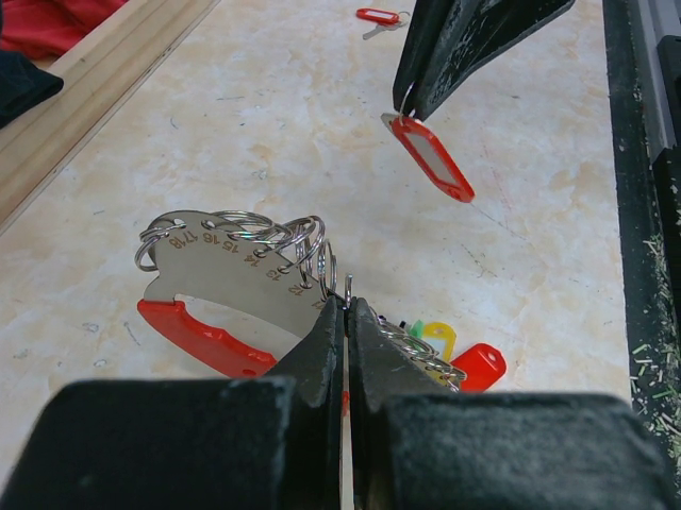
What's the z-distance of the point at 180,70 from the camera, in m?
0.391 meters

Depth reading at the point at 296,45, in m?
0.420 meters

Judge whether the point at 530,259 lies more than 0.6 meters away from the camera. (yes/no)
no

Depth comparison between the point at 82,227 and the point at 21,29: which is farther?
the point at 21,29

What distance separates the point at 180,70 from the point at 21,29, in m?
0.133 meters

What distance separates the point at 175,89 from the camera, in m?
0.374 meters

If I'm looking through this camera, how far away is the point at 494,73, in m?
0.402 meters

